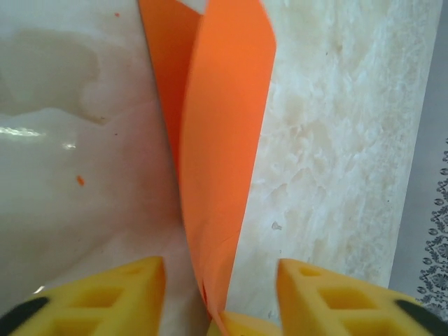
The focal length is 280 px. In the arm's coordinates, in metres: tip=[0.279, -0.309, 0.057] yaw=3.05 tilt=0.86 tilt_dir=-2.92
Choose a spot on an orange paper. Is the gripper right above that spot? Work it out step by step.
Orange paper: at (224, 140)
Where the gripper would land: (151, 233)
Offset right in the picture ≈ 0.039 m
Offset up in the picture ≈ 0.039 m
Picture right, in the arm's axes = (cos(yaw), sin(yaw)) = (cos(3.05), sin(3.05)) = (-0.996, 0.091)
Picture up, in the arm's axes = (-sin(yaw), cos(yaw)) = (-0.091, -0.996)
Move = offset right * picture right + offset up * picture up = 0.039 * (-0.996, 0.091) + 0.039 * (-0.091, -0.996) = (-0.042, -0.035) m
Goal = tip + move = (0.279, -0.309) + (-0.042, -0.035) = (0.237, -0.344) m
Distance to move = sqrt((-0.042)^2 + (-0.035)^2) = 0.055 m
Lined up (within 0.02 m)? 0.055 >= 0.02, so no
